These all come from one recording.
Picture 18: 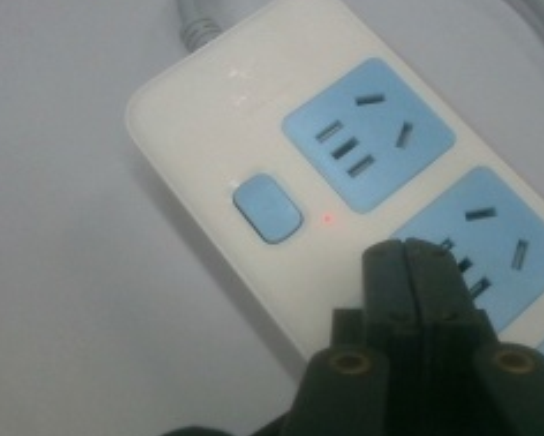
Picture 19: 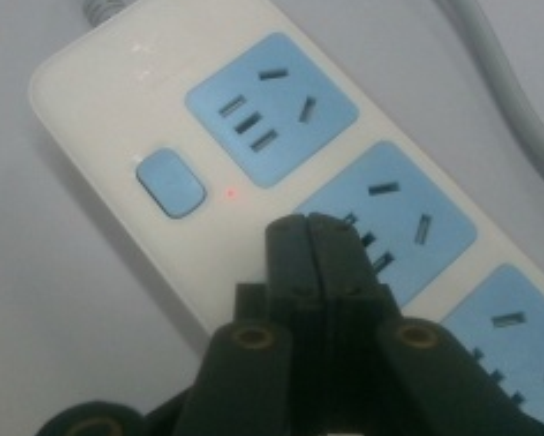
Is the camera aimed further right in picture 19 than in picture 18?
yes
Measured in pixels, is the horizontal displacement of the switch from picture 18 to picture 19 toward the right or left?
left
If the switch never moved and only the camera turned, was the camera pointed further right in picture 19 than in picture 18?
yes
